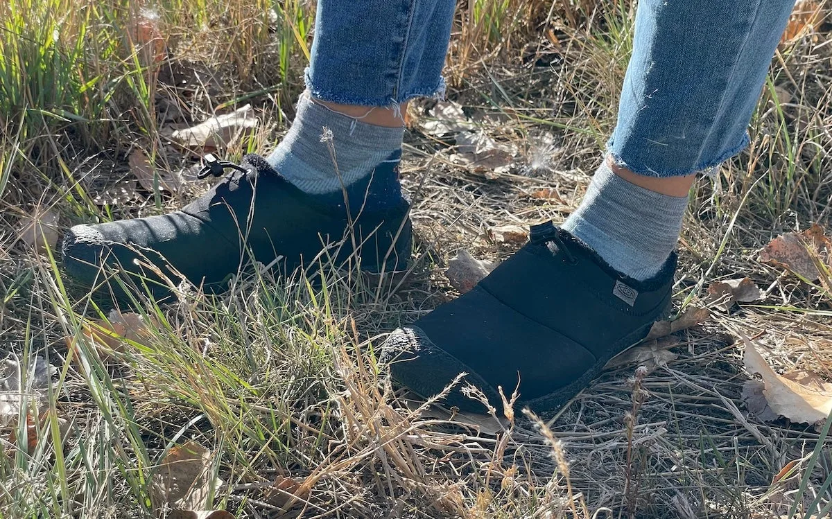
Any idea how wide the ribbed sock cuff at pixel [627, 223] is?
7.4 cm
narrower than 20 cm, the gray wool sock at pixel [348, 154]?
Yes
Give me the width of the black slip-on shoe at pixel [236, 235], please.
9.6 cm
